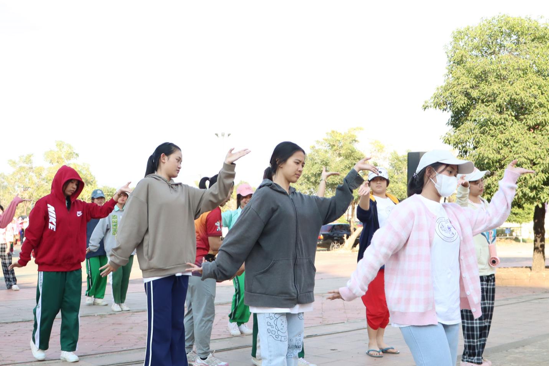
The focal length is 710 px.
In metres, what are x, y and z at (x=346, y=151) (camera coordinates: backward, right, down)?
(-39.95, 4.03, -1.77)

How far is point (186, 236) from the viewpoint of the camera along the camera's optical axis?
230 inches

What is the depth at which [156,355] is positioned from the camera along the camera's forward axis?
5628 mm

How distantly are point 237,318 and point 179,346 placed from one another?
121 inches

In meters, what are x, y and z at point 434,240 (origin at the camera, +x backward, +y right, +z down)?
(-4.04, 0.92, 0.33)

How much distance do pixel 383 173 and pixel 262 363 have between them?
264 centimetres

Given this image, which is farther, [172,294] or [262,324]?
[172,294]

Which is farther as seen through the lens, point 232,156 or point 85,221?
point 85,221

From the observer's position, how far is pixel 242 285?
8.17 meters

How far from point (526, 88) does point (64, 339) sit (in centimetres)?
1122

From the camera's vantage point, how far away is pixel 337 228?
32.4m

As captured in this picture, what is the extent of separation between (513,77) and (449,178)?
38.7 feet

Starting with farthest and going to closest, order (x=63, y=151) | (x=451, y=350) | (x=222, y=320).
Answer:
(x=63, y=151) → (x=222, y=320) → (x=451, y=350)

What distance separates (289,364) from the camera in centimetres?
489

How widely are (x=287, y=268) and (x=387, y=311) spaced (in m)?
2.61

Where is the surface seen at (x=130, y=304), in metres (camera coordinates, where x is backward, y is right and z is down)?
(-12.24, -2.42, 2.05)

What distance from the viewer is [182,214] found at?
5.87 metres

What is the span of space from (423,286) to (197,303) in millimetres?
3307

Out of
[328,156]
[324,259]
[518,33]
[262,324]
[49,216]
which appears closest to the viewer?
[262,324]

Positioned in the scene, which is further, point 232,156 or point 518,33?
point 518,33

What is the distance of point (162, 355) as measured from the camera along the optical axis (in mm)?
5629

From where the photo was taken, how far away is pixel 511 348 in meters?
7.53

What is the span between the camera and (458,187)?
506 cm
